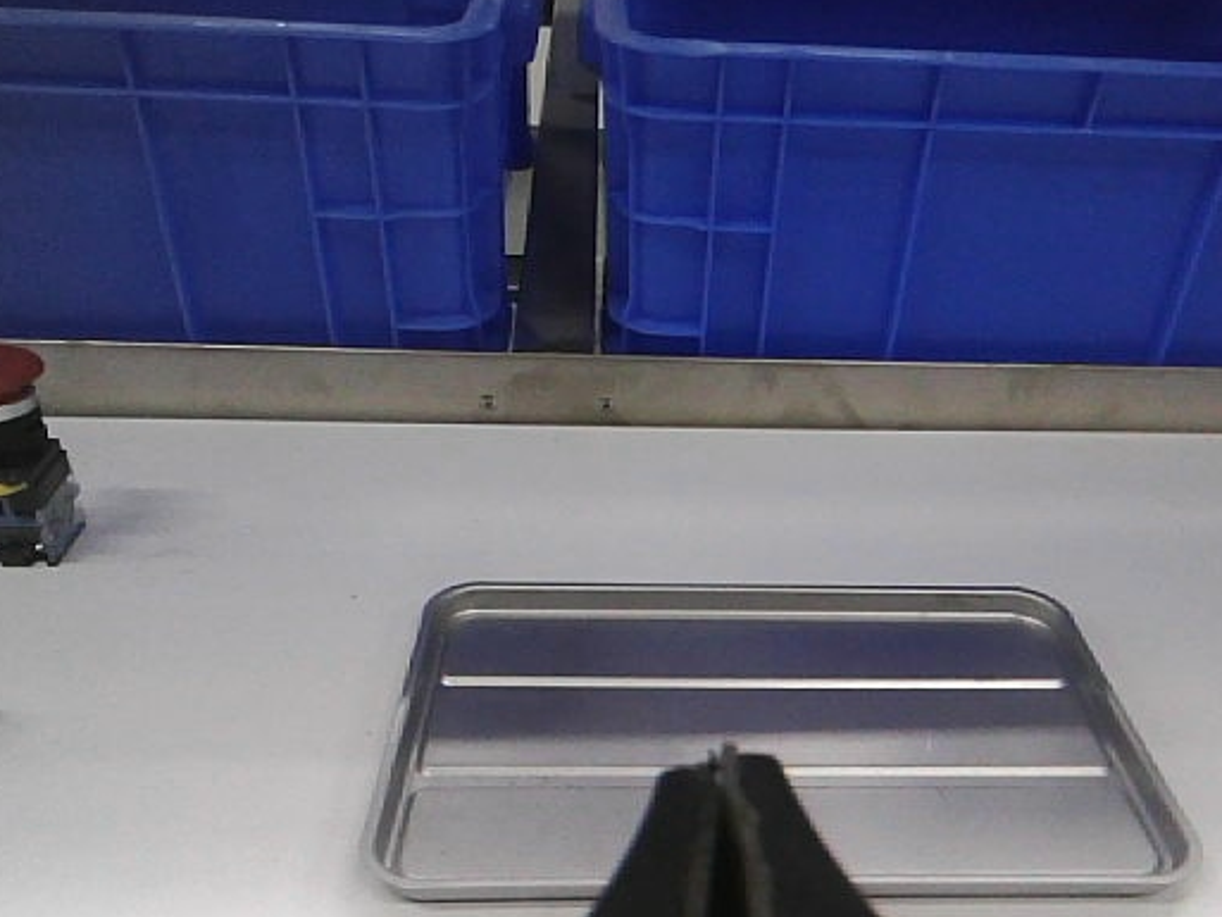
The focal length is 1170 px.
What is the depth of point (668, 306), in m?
0.562
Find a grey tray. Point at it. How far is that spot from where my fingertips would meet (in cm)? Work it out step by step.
Where the fingertips would meet: at (730, 852), depth ≈ 11.7 cm
Grey tray: at (949, 730), depth ≈ 38.8 cm
Ahead = object depth - fingertip depth = 38.8 - 11.7 = 27.1 cm
Right of the fingertips ≈ 7.9 cm
Down from the fingertips ≈ 3.4 cm
Total distance = √(ahead² + right² + down²) = √(27.1² + 7.9² + 3.4²) = 28.4 cm
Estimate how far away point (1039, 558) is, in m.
0.490
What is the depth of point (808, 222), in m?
0.537
